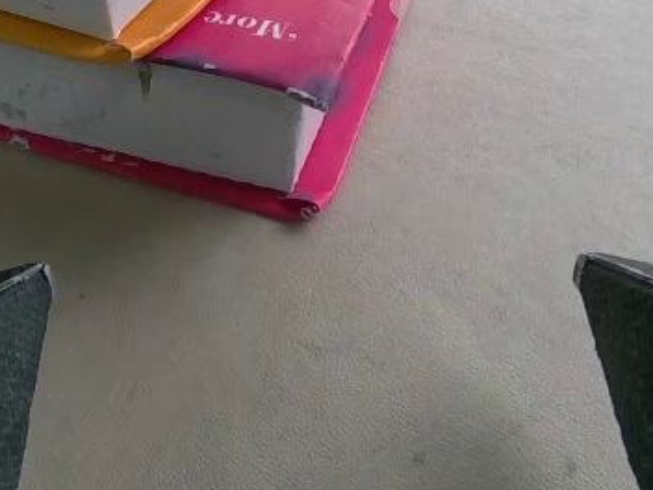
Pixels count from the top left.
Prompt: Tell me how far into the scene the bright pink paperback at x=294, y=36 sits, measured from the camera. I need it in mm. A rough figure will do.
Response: about 117 millimetres

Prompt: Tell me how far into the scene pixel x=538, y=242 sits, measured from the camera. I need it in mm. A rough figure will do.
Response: about 133 millimetres

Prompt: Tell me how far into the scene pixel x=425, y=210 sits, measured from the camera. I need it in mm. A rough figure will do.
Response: about 136 millimetres

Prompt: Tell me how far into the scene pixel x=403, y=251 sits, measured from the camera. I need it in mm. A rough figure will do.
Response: about 129 millimetres

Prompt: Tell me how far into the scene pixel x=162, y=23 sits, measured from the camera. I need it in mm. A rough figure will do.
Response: about 113 millimetres

